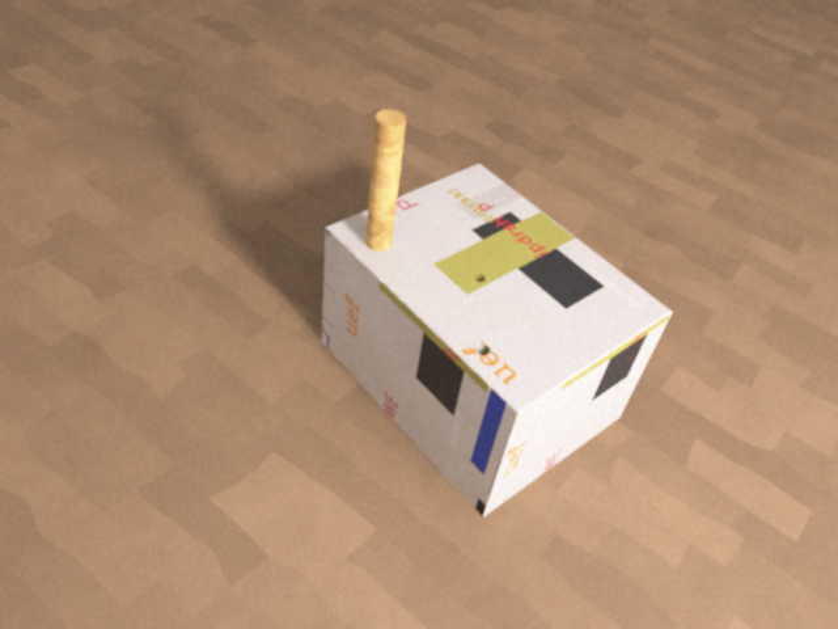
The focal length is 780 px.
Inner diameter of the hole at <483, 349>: 0.5 cm
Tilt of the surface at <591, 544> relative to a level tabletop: 0°
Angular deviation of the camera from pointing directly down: 44°
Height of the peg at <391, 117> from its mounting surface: 5.3 cm
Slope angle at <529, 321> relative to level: 0°
